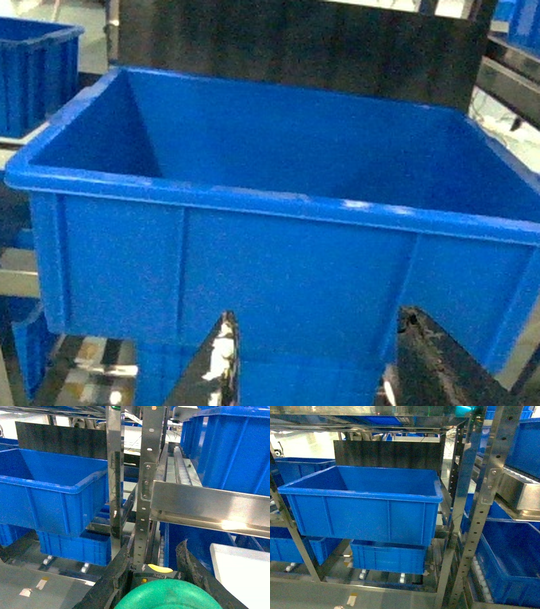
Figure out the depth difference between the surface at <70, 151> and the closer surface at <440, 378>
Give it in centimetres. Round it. 43 centimetres
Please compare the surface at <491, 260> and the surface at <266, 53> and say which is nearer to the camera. the surface at <491, 260>
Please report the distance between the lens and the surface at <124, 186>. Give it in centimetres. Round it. 39 centimetres
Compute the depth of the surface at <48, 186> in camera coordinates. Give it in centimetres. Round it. 39 centimetres
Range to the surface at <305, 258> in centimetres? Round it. 43 centimetres
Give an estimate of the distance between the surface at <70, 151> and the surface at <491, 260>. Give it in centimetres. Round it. 38 centimetres
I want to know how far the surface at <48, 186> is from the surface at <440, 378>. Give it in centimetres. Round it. 37 centimetres
